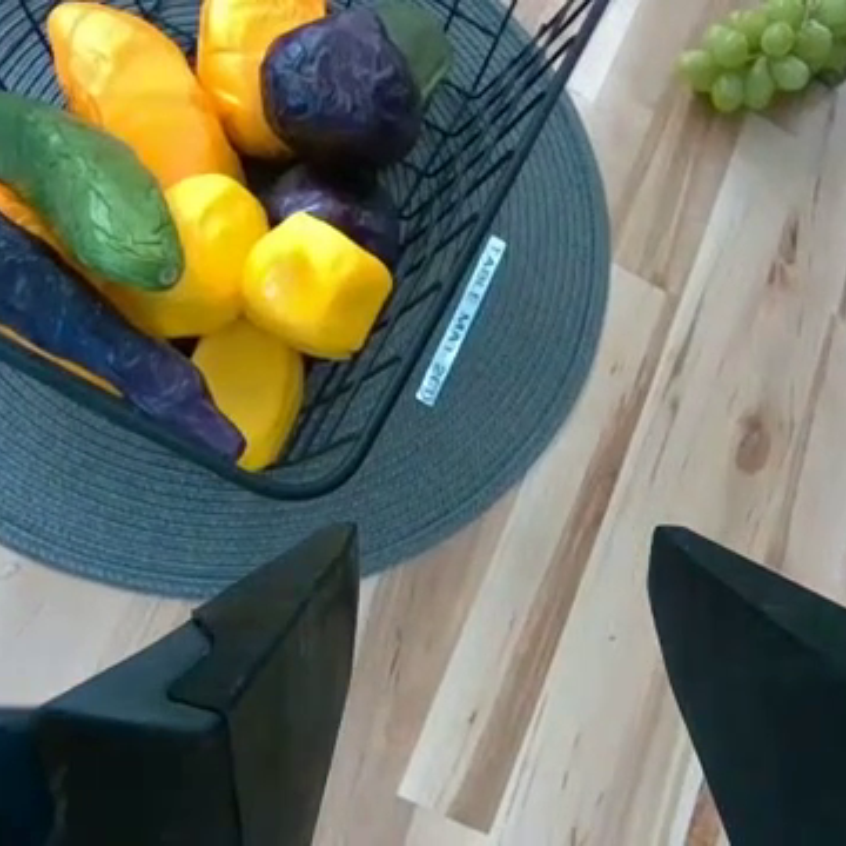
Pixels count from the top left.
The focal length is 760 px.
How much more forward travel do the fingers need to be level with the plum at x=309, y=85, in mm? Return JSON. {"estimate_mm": 216}
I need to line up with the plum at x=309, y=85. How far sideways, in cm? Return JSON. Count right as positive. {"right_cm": -6.4}
